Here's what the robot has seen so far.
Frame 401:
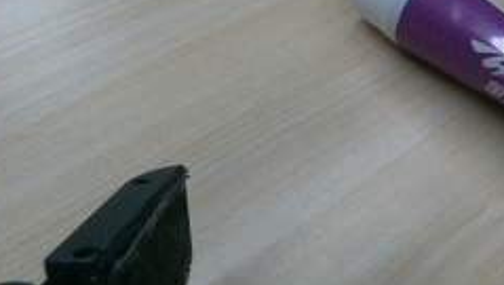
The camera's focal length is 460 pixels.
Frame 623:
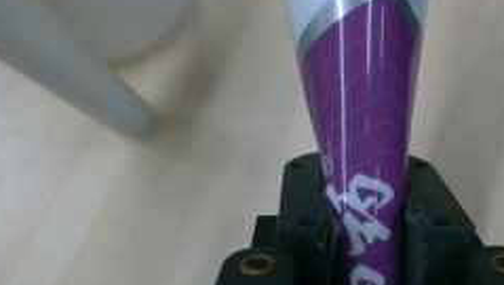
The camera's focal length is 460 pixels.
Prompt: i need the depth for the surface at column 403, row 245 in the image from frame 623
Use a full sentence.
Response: The camera is 8.2 centimetres from the surface at column 403, row 245 in the image from frame 623.

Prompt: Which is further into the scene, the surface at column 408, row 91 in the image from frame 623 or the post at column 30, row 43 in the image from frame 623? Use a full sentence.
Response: The post at column 30, row 43 in the image from frame 623 is further.

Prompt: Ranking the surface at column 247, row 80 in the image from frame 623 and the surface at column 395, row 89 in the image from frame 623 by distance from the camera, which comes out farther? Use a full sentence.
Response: The surface at column 247, row 80 in the image from frame 623 is farther.

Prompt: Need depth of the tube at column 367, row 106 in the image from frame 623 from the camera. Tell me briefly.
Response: 7.8 centimetres from the camera.

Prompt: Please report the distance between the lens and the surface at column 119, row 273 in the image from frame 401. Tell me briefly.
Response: The depth is 6.6 centimetres.

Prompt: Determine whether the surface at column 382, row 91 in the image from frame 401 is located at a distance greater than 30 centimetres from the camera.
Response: no

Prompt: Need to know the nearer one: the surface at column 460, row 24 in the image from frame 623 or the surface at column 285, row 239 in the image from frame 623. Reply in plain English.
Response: Should be the surface at column 285, row 239 in the image from frame 623.

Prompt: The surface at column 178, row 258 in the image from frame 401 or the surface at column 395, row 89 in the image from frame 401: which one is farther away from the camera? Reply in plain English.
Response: Probably the surface at column 395, row 89 in the image from frame 401.

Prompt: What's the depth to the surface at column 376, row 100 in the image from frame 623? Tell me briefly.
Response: It's roughly 7.8 centimetres from the lens.

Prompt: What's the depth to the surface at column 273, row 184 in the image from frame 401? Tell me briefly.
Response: About 13.8 centimetres from the camera.

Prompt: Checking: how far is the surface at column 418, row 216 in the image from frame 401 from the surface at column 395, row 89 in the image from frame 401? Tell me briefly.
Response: About 4.8 centimetres apart.

